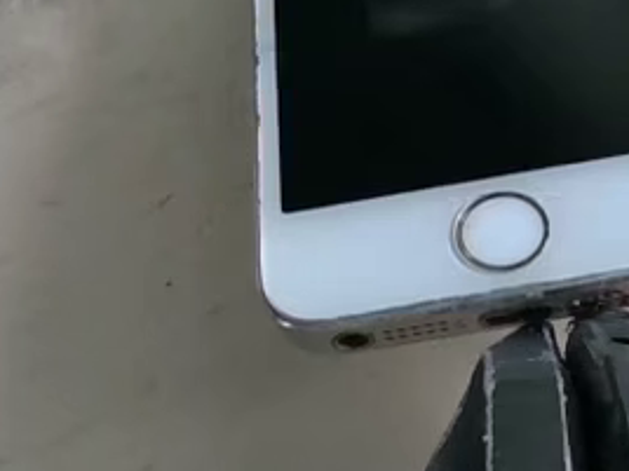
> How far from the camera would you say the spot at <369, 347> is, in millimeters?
108mm
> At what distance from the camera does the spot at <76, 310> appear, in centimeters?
13.7cm
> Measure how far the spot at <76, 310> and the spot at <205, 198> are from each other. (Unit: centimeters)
2.4cm
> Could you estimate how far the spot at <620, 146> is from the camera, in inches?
4.1in
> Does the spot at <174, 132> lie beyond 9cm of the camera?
yep
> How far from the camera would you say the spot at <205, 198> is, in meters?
0.140m
